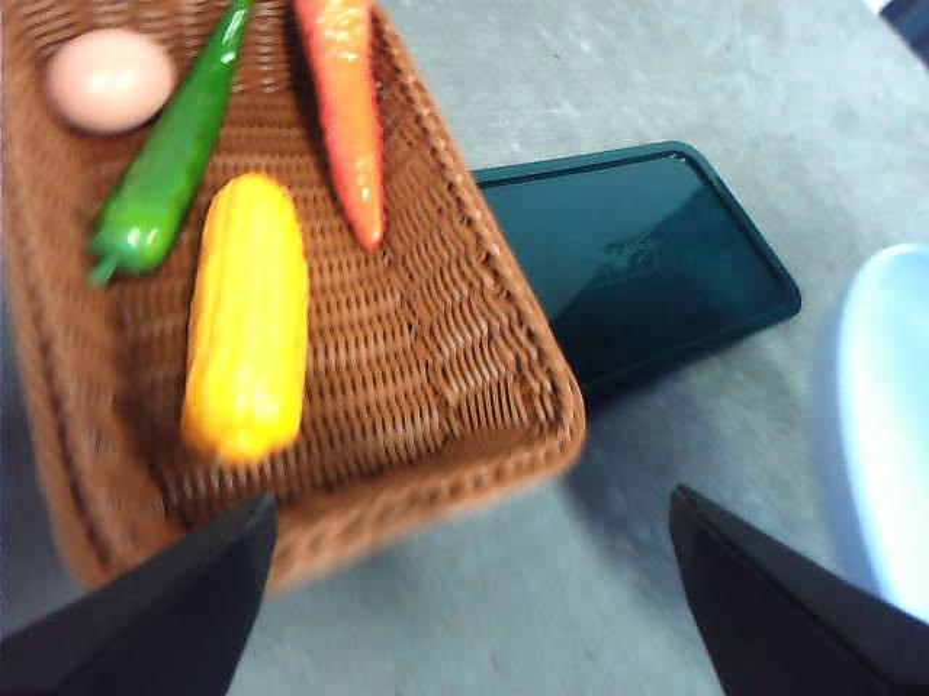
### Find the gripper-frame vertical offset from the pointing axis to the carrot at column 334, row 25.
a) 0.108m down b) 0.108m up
b

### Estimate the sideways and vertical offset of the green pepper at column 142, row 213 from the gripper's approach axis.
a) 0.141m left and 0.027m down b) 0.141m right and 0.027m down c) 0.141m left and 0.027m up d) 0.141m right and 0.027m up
c

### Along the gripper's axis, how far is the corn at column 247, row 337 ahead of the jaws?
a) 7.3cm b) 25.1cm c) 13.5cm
c

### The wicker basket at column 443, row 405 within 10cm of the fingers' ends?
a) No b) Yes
a

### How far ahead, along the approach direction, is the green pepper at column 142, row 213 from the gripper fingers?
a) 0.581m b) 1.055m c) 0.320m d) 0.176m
d

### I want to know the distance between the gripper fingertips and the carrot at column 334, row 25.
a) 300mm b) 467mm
a

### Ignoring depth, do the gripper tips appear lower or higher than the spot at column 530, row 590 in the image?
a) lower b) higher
b

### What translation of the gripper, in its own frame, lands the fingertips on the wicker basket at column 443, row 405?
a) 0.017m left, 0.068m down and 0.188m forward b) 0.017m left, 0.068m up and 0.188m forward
a

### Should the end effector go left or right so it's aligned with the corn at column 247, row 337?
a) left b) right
a

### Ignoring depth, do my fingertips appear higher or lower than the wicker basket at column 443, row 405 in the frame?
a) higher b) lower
b

